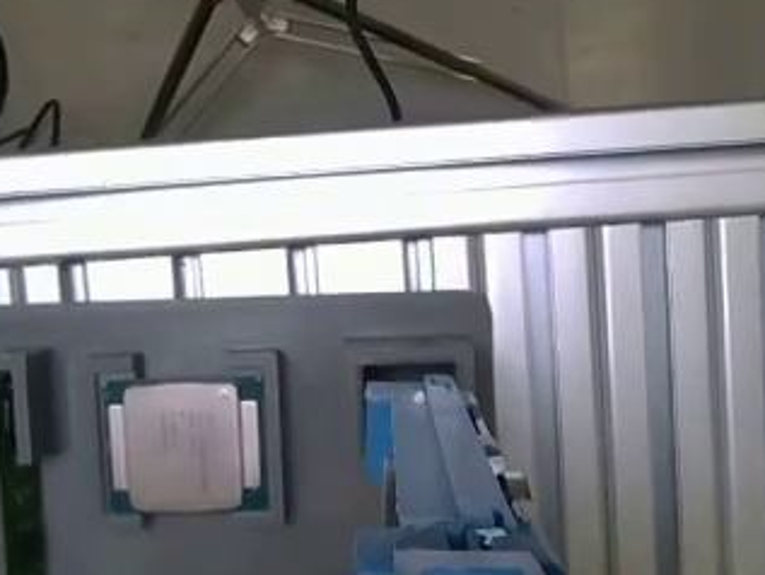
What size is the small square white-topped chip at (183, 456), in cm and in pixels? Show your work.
Physical span ≈ 4.1 cm
Edge pixels: (183, 385), (183, 510)
Apparent span = 510 - 385 = 125 px
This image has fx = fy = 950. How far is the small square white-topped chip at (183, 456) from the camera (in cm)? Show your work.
Distance from the camera = focal length × physical span / apparent span = 950 × 4.1 / 125 = 31.2 cm
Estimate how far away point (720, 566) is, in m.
0.330
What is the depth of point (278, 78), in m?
1.081
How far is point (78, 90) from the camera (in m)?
1.125
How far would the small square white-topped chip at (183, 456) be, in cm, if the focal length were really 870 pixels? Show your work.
Distance from the camera = focal length × physical span / apparent span = 870 × 4.1 / 125 = 28.5 cm
